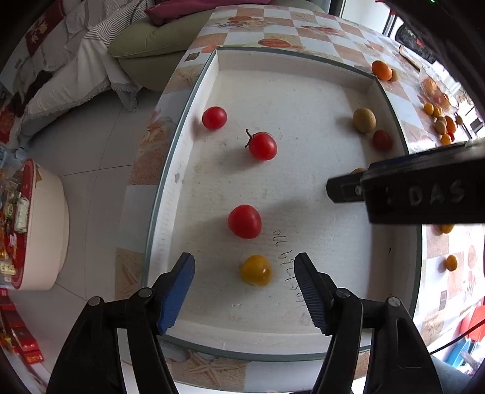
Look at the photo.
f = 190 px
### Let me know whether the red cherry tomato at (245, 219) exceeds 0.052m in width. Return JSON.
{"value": false}

